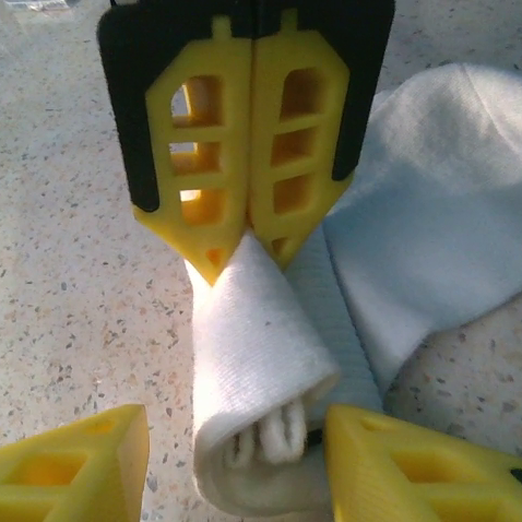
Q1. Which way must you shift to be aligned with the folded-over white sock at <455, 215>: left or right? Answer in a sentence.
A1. Relative to the gripper, the folded-over white sock at <455, 215> is on the right.

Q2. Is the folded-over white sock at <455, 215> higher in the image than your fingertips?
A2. Yes.

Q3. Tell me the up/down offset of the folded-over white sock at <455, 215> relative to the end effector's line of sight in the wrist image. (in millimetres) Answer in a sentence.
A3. To line the gripper up with the folded-over white sock at <455, 215> in its own frame, it must move 25 mm up.

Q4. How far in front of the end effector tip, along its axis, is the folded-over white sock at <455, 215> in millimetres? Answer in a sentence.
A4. The remaining forward travel before the fingers are even with the folded-over white sock at <455, 215> is 64 mm.

